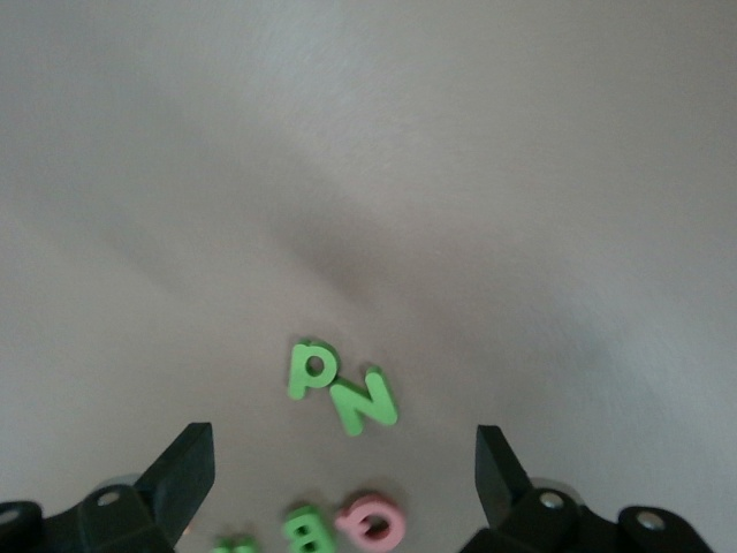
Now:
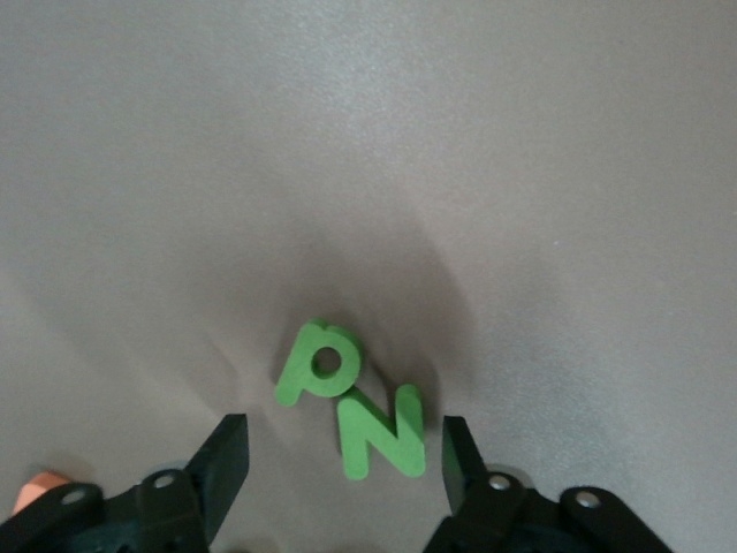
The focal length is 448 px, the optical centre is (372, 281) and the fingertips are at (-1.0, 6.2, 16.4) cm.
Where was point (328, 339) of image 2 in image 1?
[312, 351]
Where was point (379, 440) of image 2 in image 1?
[362, 406]
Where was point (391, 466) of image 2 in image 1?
[375, 421]
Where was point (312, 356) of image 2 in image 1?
[305, 364]
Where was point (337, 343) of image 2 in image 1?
[318, 352]
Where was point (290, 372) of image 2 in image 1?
[294, 377]
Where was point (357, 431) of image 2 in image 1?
[347, 404]
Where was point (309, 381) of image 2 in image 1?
[307, 380]
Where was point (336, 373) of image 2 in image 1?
[323, 371]
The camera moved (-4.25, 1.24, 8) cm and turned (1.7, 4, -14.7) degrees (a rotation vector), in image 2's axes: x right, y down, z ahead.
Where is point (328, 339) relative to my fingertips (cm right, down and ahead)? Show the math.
Same point in image 1: (312, 351)
Lens distortion: small
With the camera's turn undone = (312, 351) rotated by (-1.7, -4, 14.7) degrees = (262, 344)
Parallax in x = 262 - 328 = -66 px
Pixels from centre = 262 - 372 = -110 px
Depth = (focal length * move right - pixels from centre * move ahead) / parallax = (448 * (-4.25) - (-110) * 8) / (-66) = (-1904 - (-880)) / (-66) = -1024 / (-66) = 15.5 cm
Right of the camera = (x - centre x) * depth / focal length = (328 - 372) * 15.5 / 448 = -1.5 cm
Down from the camera = (y - centre y) * depth / focal length = (339 - 281) * 15.5 / 448 = 2.0 cm
From the fingertips = (right, down, depth) - fingertips = (-1.5, 2.0, 15.5) - (-1.0, 6.2, 16.4) = (-0.5, -4.2, -0.9) cm
Between the fingers? no
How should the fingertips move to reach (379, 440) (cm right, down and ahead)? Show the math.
Same point in image 1: (362, 406)
Lens distortion: small
With the camera's turn undone = (362, 406) rotated by (-1.7, -4, 14.7) degrees = (297, 410)
Parallax in x = 297 - 379 = -82 px
Pixels from centre = 297 - 372 = -75 px
Depth = (focal length * move right - pixels from centre * move ahead) / parallax = (448 * (-4.25) - (-75) * 8) / (-82) = (-1904 - (-600)) / (-82) = -1304 / (-82) = 15.9 cm
Right of the camera = (x - centre x) * depth / focal length = (379 - 372) * 15.9 / 448 = 0.2 cm
Down from the camera = (y - centre y) * depth / focal length = (440 - 281) * 15.9 / 448 = 5.6 cm
From the fingertips = (right, down, depth) - fingertips = (0.2, 5.6, 15.9) - (-1.0, 6.2, 16.4) = (1.2, -0.6, -0.5) cm
Between the fingers? yes
